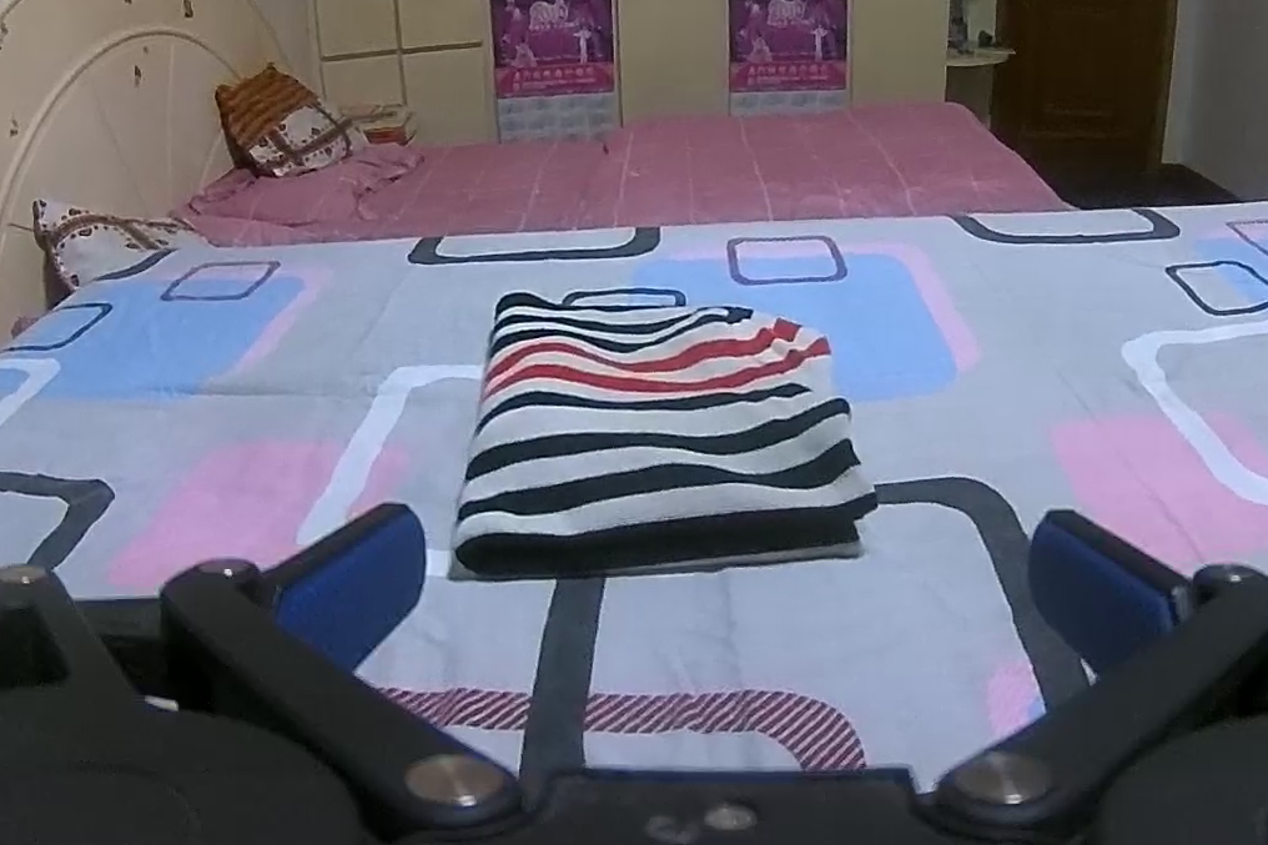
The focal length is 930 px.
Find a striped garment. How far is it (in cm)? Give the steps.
Location: (662, 433)
Edges: (470, 437), (851, 427)
Size in pixels = sqrt((851 - 470)^2 + (437 - 427)^2) = 381 px
Actual size: about 21.7 cm
Depth = focal length * actual size / size in pixels = 930 * 21.7 / 381 = 53.0 cm
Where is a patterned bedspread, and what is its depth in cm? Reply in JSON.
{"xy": [1192, 396], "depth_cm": 62.2}
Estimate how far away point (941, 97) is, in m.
3.047
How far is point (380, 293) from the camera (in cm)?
81.1
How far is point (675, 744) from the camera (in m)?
0.362
